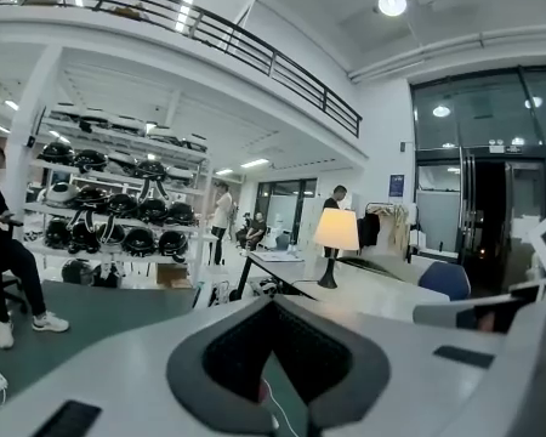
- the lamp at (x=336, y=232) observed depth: 0.76 metres
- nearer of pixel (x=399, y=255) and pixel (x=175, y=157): pixel (x=175, y=157)
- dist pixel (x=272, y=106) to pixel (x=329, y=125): 1.14 metres
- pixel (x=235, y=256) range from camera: 4.52 metres
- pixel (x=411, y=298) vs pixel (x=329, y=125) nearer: pixel (x=411, y=298)
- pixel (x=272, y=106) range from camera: 2.24 metres
